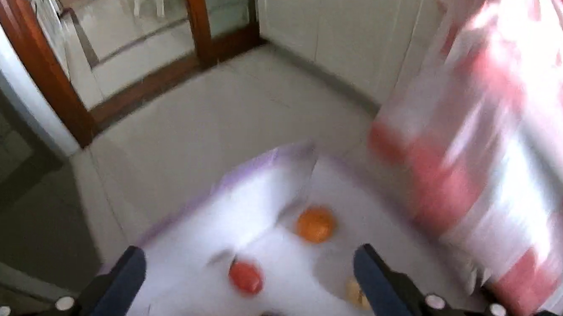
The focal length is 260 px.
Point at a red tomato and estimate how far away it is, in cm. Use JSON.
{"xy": [245, 276], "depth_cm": 24.7}
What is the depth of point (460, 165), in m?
0.11
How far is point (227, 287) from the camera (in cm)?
26.5
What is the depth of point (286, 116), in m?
1.03
